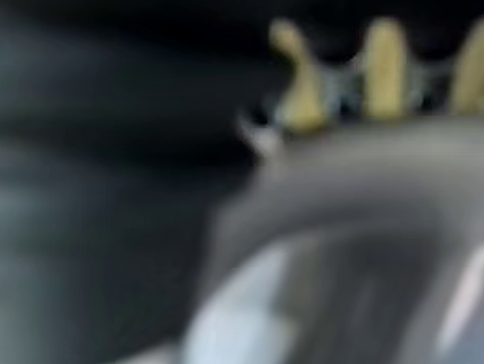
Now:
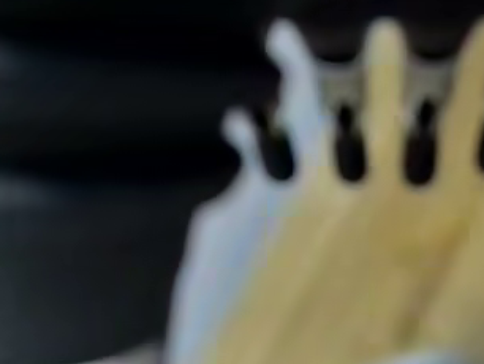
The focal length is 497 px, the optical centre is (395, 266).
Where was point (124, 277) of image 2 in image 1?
on the gripper
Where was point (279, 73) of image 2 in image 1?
on the gripper
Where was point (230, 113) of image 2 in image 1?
on the gripper
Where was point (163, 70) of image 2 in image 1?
on the gripper
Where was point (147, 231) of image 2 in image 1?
on the gripper
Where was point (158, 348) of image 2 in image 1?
on the gripper
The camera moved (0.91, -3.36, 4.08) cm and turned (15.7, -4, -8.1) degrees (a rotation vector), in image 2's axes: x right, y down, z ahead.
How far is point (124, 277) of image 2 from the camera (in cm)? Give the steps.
Same point in image 1: it moves with the camera, so can't triangulate
Estimated depth ≈ 6.5 cm
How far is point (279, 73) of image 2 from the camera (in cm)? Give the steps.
Same point in image 1: it moves with the camera, so can't triangulate
Estimated depth ≈ 6.0 cm
